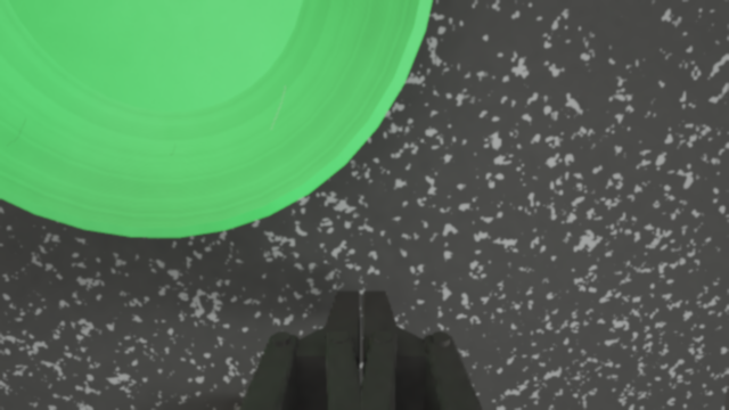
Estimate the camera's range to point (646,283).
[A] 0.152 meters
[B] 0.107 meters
A
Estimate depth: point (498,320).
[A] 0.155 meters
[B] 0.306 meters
A
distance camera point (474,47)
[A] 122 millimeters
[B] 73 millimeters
A
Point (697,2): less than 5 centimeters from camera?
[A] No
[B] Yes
A
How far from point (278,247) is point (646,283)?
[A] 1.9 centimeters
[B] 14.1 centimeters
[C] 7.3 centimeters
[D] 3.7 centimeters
B
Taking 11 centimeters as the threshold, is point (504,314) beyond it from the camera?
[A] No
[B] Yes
B
